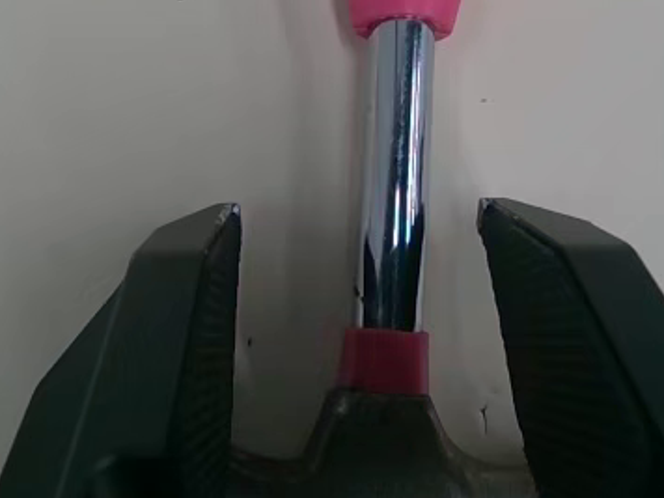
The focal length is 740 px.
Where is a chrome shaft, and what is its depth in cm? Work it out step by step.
Location: (390, 221)
Endpoints: (387, 328), (404, 20)
Apparent size = √((404 − 387)² + (328 − 20)²) = 308 px
Physical size ≈ 4.4 cm
Distance = focal length × physical size ÷ apparent size = 740 × 4.4 ÷ 308 = 10.6 cm
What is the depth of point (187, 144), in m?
0.108
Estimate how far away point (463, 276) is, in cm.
10.2
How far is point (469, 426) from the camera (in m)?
0.095
